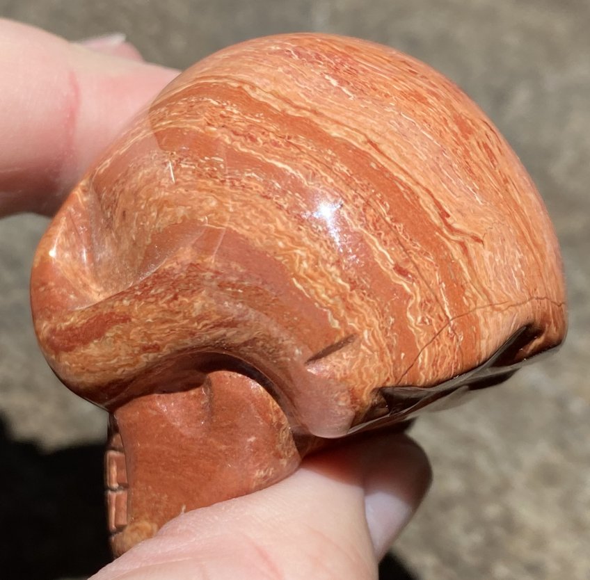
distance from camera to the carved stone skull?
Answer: approx. 4.1 inches
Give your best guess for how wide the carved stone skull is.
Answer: approx. 1.5 inches
